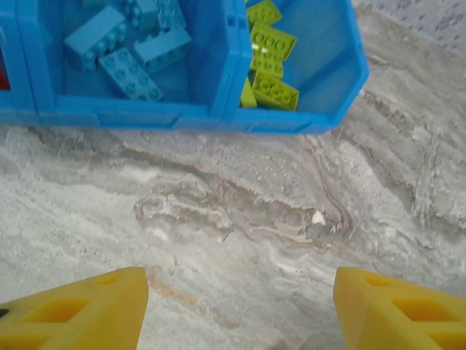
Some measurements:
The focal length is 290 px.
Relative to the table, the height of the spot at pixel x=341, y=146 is 0 cm.
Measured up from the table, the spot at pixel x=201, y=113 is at 6 cm.
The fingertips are 21 cm off the table.
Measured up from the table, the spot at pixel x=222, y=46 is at 10 cm.
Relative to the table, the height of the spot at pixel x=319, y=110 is 4 cm.
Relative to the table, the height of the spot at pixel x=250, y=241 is 0 cm.
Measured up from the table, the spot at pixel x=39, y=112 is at 5 cm.
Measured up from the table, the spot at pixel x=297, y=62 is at 2 cm.
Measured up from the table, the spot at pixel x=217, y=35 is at 9 cm.
